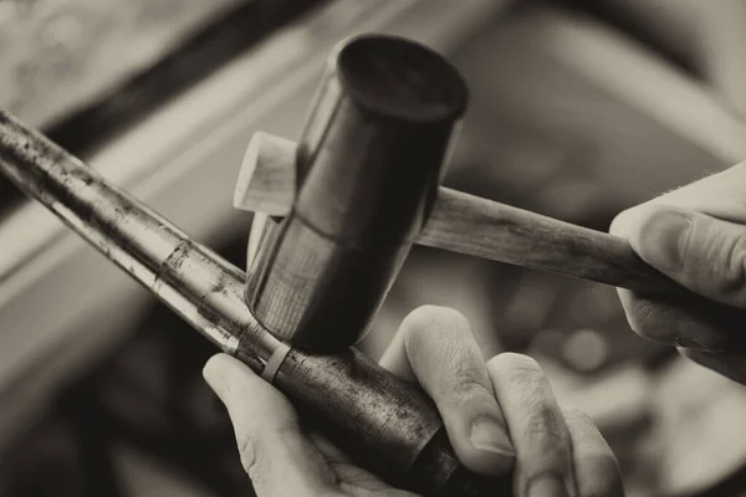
Query: How far from the camera would you say the tool shaft seen at (x=536, y=244) is? No need to be exact.
Result: Approx. 38cm.
Query: Report the depth value at the cylindrical hammer head seen at (x=356, y=191). No need to be exact.
Result: Approx. 34cm.
Query: How distant is the tool shaft seen at (x=536, y=244) from the cylindrical hammer head seen at (x=356, y=191)? No need to be exact.
Result: Approx. 7cm.
Query: distance from the spot at pixel (x=289, y=415) to the spot at pixel (x=230, y=277)? No need to be exact.
Result: Approx. 5cm.
